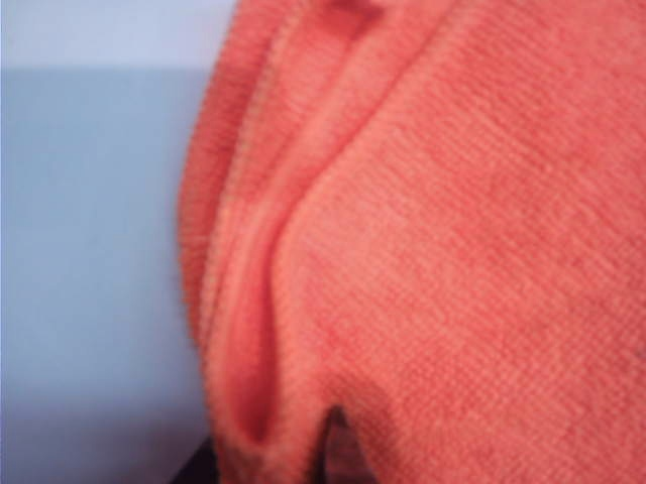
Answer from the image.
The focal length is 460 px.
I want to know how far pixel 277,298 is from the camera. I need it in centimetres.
8.7 centimetres
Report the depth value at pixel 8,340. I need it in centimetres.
10.5 centimetres
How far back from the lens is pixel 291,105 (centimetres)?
9.1 centimetres
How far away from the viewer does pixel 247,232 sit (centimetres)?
8.7 centimetres
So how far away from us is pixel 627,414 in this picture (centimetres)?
9.0 centimetres
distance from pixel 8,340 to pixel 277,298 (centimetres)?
6.7 centimetres
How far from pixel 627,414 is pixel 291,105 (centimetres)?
9.0 centimetres
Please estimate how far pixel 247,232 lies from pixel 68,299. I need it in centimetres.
5.1 centimetres
